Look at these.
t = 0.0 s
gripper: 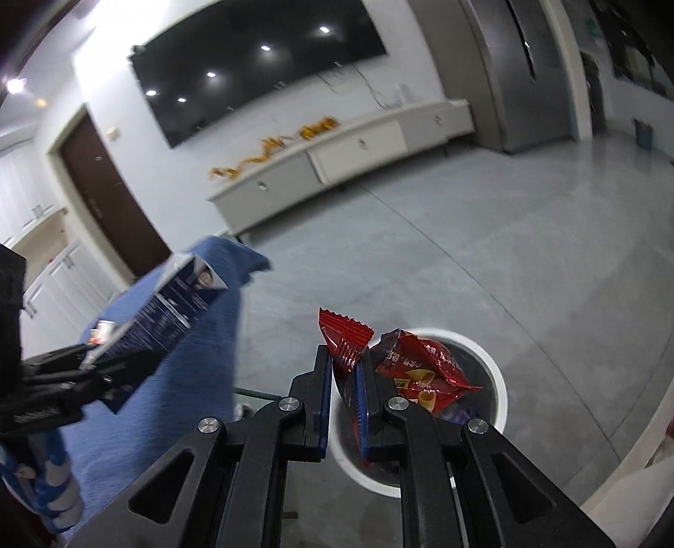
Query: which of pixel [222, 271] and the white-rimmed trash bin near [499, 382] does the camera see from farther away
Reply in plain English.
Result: I'd go with pixel [222, 271].
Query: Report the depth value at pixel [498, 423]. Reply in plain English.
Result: Roughly 23.6 cm.
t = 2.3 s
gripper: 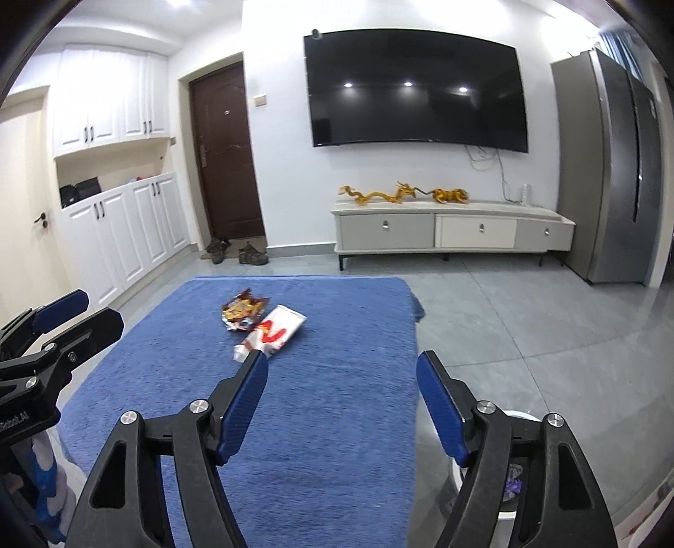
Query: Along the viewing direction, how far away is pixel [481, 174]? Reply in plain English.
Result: Approximately 154.0 cm.
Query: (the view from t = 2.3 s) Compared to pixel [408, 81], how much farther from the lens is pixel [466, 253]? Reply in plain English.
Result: Roughly 55.6 cm.
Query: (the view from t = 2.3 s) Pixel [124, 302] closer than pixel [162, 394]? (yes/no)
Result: No
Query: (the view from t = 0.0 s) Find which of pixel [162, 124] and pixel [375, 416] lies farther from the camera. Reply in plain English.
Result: Pixel [162, 124] lies farther out.
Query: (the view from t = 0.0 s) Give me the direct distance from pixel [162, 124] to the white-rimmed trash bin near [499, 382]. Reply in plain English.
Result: Roughly 194.3 cm.
